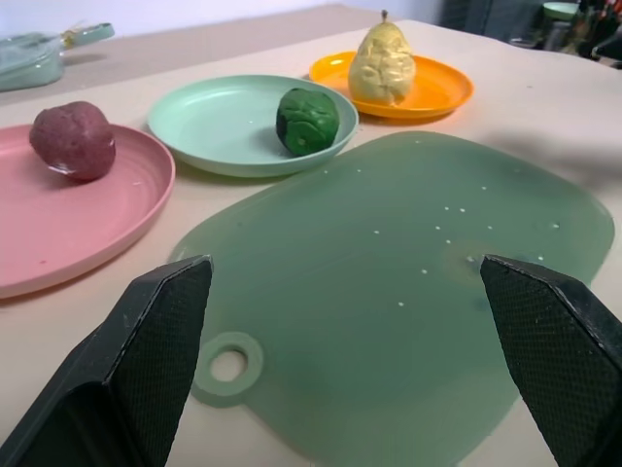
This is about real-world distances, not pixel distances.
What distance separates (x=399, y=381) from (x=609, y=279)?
0.17 meters

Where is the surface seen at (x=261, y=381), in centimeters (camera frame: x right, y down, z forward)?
(-2.2, 6.7, 17.8)

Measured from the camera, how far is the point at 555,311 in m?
0.07

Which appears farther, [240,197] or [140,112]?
[140,112]

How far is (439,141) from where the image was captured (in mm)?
371

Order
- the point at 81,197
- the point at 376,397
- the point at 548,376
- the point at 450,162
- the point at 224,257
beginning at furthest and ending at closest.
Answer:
the point at 450,162 > the point at 81,197 > the point at 224,257 > the point at 376,397 > the point at 548,376

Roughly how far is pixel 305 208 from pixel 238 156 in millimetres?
93

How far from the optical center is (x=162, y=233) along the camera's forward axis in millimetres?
255

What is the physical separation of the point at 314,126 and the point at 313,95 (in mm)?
31

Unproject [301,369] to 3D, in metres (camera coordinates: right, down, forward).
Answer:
(-0.004, 0.063, 0.183)

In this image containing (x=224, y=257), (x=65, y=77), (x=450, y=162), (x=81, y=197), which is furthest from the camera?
(x=65, y=77)

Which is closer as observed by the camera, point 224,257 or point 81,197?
point 224,257

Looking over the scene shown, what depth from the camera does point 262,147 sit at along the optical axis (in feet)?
1.14

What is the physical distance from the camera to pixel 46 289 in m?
0.22

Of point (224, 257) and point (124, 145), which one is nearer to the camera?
point (224, 257)

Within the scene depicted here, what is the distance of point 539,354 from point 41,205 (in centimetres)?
30.8

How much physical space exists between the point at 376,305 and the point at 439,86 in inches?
14.52

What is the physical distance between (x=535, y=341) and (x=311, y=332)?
0.437 ft

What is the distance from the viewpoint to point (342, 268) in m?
0.24

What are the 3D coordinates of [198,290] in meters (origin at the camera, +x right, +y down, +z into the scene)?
(-0.026, 0.013, 0.090)

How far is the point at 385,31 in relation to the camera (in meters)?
0.37

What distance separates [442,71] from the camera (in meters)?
0.49

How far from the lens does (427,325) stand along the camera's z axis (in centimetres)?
20.6
